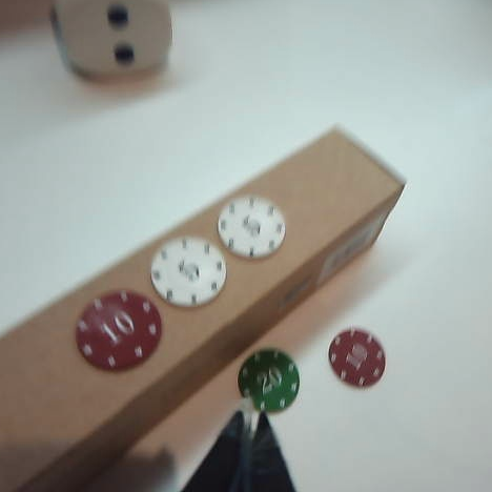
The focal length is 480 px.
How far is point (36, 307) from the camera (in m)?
0.30
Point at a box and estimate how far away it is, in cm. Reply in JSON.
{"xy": [41, 417], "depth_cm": 20.6}
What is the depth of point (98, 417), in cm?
21.1
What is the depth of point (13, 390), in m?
0.21
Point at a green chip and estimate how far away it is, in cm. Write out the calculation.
Location: (268, 381)
Opposite edges: (251, 356), (288, 405)
Apparent size = √((288 − 251)² + (405 − 356)²) = 61 px
Actual size ≈ 3.7 cm
Distance from the camera = focal length × actual size ÷ apparent size = 480 × 3.7 ÷ 61 = 29.1 cm
